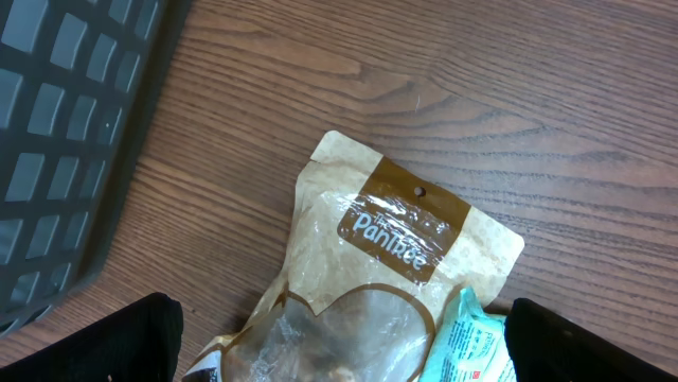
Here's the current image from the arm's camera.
(1) Ignoring left and right, is the teal packet near (469, 357) up or down from the brown pouch near (394, 244) in the picture?
Solution: Down
(2) Would the gripper fingertips undershoot the brown pouch near (394, 244) given a forward move of 60 mm?
Solution: Yes
(3) Would a leftward move of the gripper carry it away from the teal packet near (469, 357)?
Solution: Yes
(4) Tell me if the fingertips are on the left or right side of the brown pouch near (394, 244) as seen in the image.
Solution: Left
